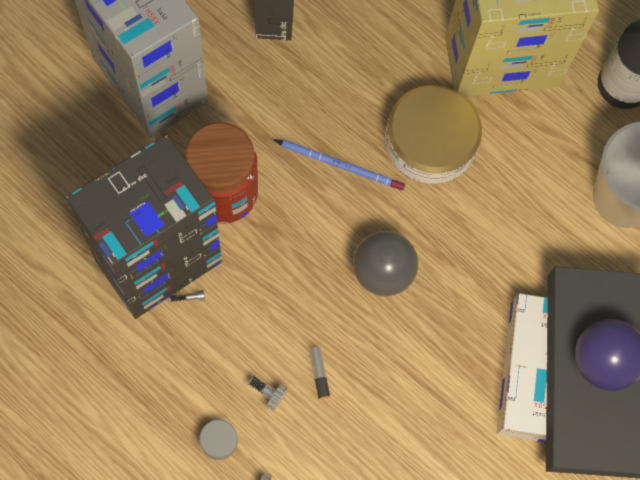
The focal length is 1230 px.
object width the can at (433, 134) (millimeters): 84
estimated 3D distance, the jar at (225, 168) to the can at (433, 134) (millimeters): 200
